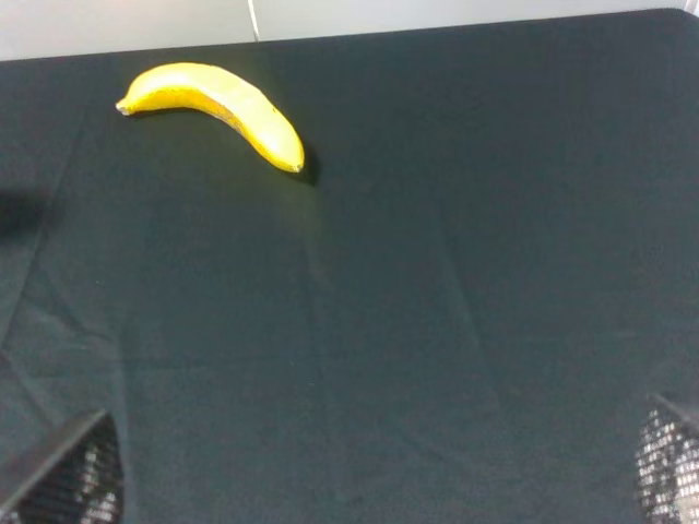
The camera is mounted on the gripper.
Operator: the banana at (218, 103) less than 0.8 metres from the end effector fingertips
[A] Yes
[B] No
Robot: A
